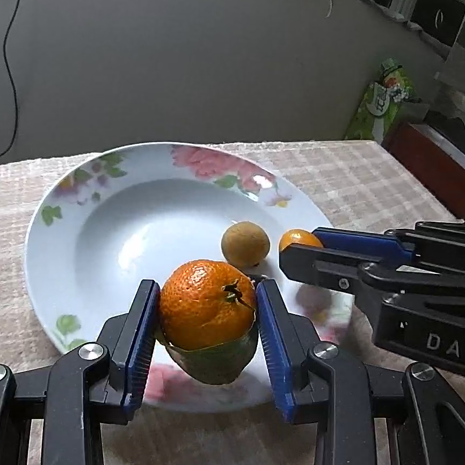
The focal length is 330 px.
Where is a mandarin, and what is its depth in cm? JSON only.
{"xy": [207, 306], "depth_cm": 9.8}
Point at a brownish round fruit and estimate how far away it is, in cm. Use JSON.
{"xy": [246, 245], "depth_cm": 18.4}
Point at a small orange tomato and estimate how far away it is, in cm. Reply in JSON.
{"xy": [293, 235], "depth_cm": 16.2}
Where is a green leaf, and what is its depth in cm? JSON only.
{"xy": [67, 322], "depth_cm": 12.4}
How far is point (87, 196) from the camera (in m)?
0.185
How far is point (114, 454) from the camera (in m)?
0.108
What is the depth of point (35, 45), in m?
0.389
